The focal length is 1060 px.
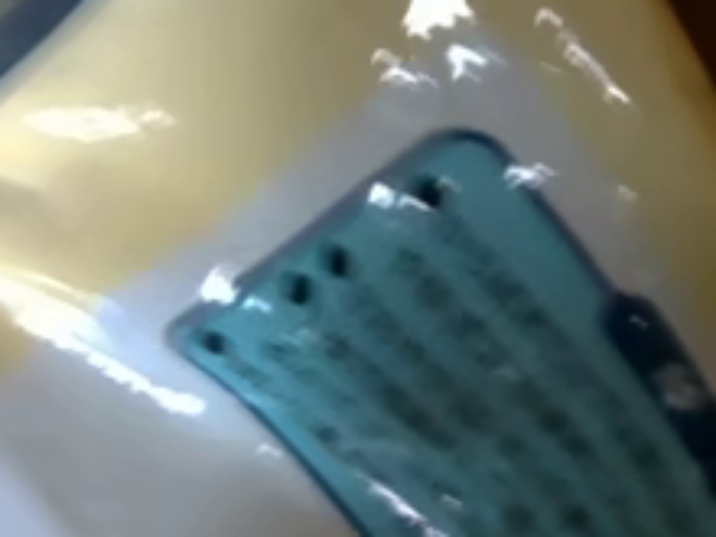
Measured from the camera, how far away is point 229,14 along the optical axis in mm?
104

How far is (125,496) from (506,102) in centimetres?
6.8

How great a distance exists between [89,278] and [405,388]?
0.04 metres

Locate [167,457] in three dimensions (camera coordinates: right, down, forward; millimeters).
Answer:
(-21, 21, 124)

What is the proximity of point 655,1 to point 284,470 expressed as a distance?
6.2cm

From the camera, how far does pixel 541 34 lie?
0.301ft

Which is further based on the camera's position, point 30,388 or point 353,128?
point 30,388

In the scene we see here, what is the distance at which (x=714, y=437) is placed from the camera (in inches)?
3.74

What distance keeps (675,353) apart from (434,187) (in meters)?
0.03

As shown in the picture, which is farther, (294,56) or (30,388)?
(30,388)

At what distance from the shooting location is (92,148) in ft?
0.38

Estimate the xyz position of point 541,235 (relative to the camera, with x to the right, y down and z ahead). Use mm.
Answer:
(17, -3, 95)

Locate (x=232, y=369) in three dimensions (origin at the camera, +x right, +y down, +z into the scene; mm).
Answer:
(-13, 11, 115)

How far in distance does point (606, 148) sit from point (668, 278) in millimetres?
13

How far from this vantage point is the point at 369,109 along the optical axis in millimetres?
99

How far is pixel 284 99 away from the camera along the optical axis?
0.10 metres

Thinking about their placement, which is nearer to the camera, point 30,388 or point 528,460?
point 528,460

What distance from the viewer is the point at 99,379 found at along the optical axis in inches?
4.90

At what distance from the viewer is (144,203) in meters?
0.11

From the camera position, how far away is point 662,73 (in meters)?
0.09
